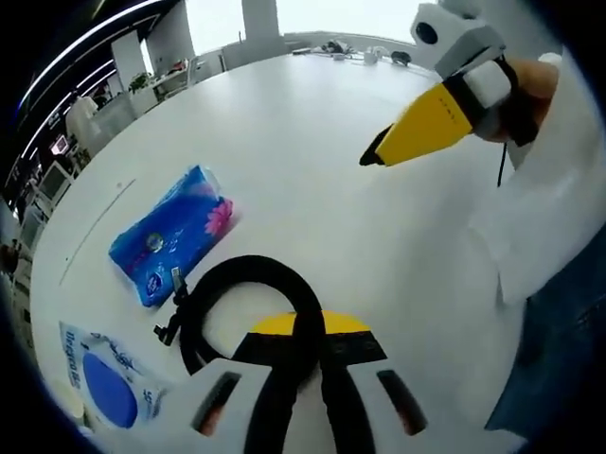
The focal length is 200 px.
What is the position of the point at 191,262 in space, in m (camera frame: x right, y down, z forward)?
(-0.102, 0.033, 0.149)

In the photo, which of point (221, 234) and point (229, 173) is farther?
point (229, 173)

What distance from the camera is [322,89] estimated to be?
0.39m

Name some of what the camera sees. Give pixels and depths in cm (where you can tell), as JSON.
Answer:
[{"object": "white table", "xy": [303, 132], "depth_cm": 26.1}, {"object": "blue disc", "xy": [102, 383]}, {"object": "blue tissue pack", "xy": [170, 236], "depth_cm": 15.9}, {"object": "black cable", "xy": [248, 284]}, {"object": "white sleeve", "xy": [540, 189]}]

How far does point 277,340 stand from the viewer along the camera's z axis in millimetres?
80

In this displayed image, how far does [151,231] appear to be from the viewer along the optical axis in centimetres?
14.8

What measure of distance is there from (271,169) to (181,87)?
2721 millimetres

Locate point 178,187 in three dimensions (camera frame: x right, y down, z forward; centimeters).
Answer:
(-13.2, -3.7, 16.8)

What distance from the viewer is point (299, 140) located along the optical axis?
0.25 m

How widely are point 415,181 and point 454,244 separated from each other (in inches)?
3.33

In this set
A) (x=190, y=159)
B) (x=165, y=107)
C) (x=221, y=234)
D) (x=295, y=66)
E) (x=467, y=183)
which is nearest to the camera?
(x=221, y=234)

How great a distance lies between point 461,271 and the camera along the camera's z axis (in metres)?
0.14

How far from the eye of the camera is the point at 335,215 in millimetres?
176

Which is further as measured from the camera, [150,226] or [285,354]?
[150,226]

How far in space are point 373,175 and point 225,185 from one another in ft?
0.54

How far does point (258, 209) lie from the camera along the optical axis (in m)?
0.18

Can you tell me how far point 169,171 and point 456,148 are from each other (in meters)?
0.46

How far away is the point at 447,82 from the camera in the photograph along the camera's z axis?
58mm
